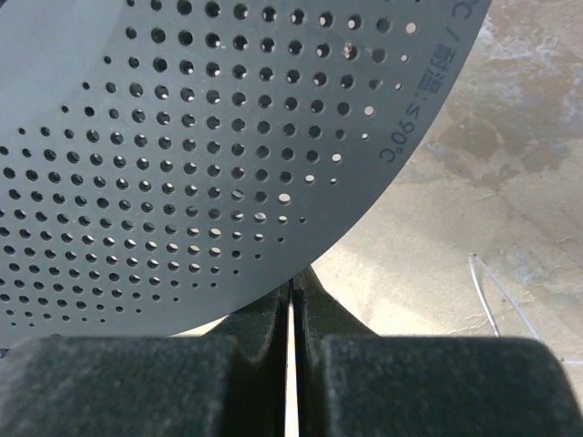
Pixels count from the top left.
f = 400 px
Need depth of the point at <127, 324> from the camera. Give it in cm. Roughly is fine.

10

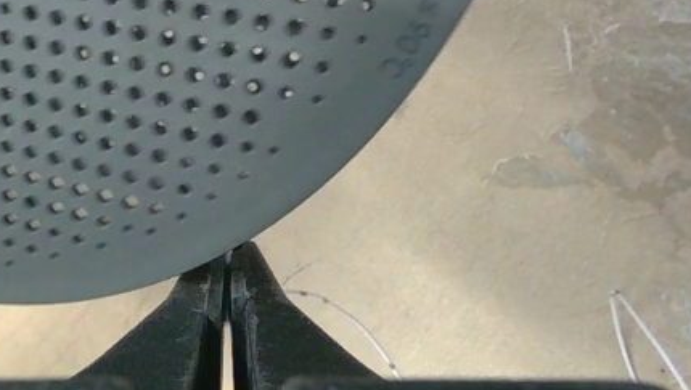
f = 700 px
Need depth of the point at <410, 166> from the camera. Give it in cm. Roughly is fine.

32

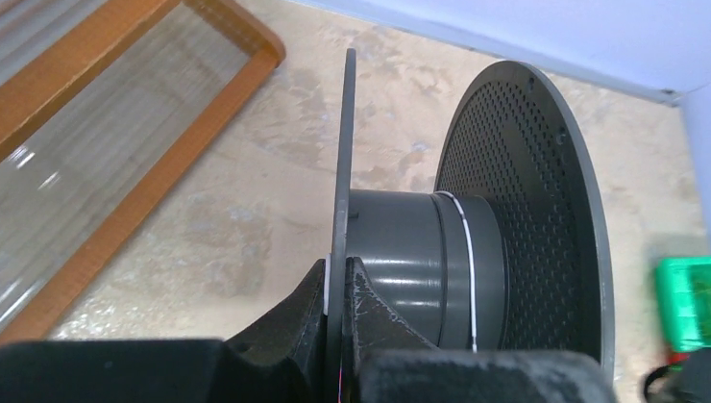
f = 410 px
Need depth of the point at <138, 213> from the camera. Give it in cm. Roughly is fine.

31

